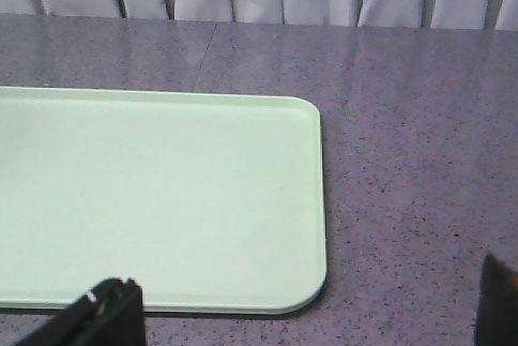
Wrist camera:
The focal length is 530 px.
1. Say whether the tray located at (188, 195) is left of the gripper. (yes/no)
yes
2. By how much should the gripper move forward to bring its tips level with the tray located at (188, 195) (centimeters)?
28.4
